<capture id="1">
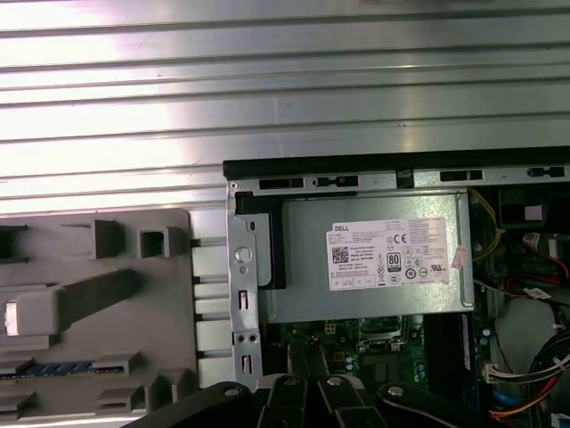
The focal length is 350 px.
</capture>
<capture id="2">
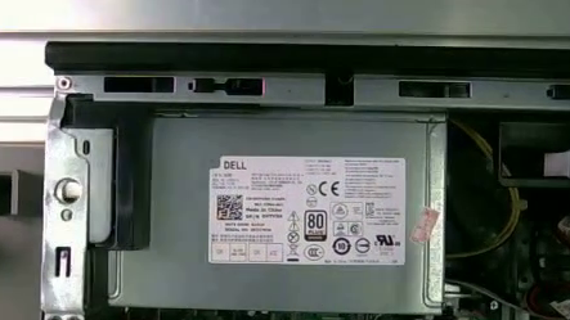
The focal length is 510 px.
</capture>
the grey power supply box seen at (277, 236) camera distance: 0.202 m
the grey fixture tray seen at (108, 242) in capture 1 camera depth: 0.354 m
